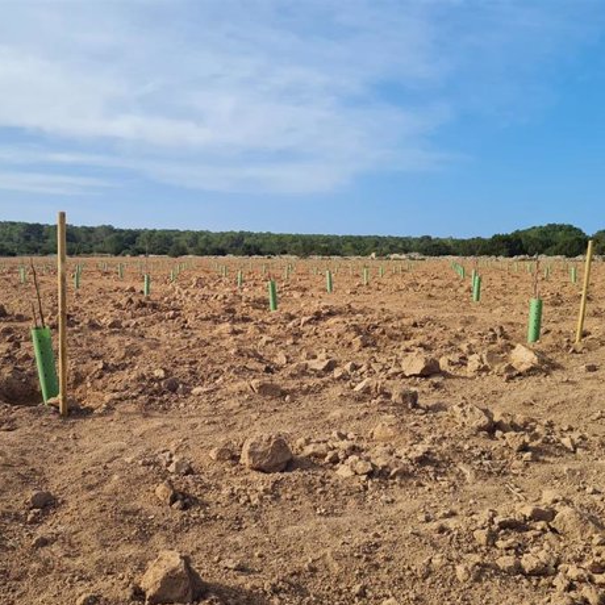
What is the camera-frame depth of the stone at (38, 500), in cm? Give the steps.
Opposite edges: (25, 501), (55, 500)
True size across the view ≈ 16.3 cm
Size in the image = √((55 − 25)² + (501 − 500)²) = 30 px
Focal length ≈ 660 px
Depth = focal length × true size ÷ size in the image = 660 × 16.3 ÷ 30 = 358.6 cm
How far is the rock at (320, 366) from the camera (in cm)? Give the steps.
Opposite edges: (306, 366), (335, 365)
True size across the view ≈ 29.8 cm
Size in the image = √((335 − 306)² + (366 − 365)²) = 29 px
Depth = focal length × true size ÷ size in the image = 660 × 29.8 ÷ 29 = 678.2 cm
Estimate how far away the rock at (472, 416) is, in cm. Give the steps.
Opposite edges: (450, 410), (495, 424)
True size across the view ≈ 33.9 cm
Size in the image = √((495 − 450)² + (424 − 410)²) = 47 px
Depth = focal length × true size ÷ size in the image = 660 × 33.9 ÷ 47 = 476.0 cm
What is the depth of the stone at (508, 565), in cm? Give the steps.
Opposite edges: (496, 564), (521, 564)
True size across the view ≈ 11.3 cm
Size in the image = 521 − 496 = 25 px
Depth = focal length × true size ÷ size in the image = 660 × 11.3 ÷ 25 = 298.3 cm
